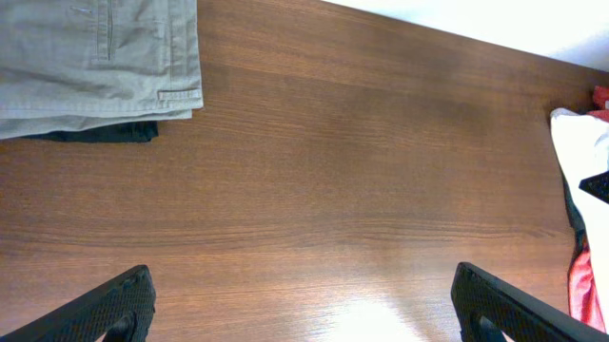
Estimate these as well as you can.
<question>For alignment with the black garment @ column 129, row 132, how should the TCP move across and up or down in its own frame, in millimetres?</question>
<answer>232 millimetres left, 59 millimetres down</answer>
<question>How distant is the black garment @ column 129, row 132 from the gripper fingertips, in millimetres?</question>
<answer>396 millimetres</answer>
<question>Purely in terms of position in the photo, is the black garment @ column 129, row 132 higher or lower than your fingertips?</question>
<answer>higher</answer>
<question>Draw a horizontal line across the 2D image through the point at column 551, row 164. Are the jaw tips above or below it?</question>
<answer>below</answer>
